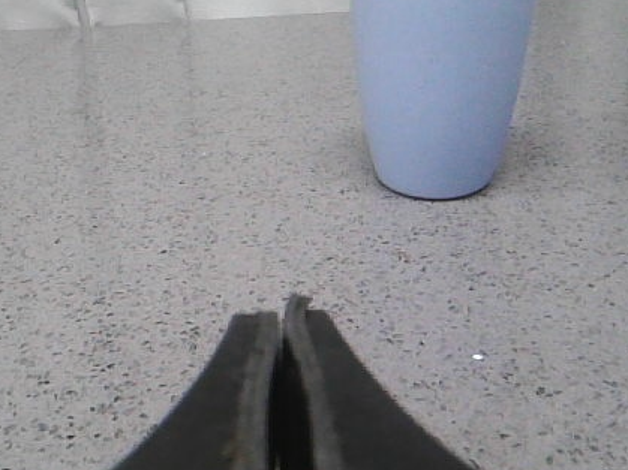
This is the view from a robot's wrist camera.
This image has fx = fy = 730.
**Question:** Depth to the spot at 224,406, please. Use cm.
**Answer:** 8.7

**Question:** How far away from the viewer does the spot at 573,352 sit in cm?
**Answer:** 23.4

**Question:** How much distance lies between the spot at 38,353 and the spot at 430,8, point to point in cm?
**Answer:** 18.4

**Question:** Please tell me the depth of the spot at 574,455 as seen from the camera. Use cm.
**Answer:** 19.9

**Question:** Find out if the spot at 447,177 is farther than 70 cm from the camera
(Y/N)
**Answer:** N.

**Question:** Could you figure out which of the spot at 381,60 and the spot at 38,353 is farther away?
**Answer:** spot at 381,60

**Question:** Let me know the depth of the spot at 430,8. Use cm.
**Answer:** 27.0

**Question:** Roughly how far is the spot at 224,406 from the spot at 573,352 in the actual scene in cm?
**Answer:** 17.3

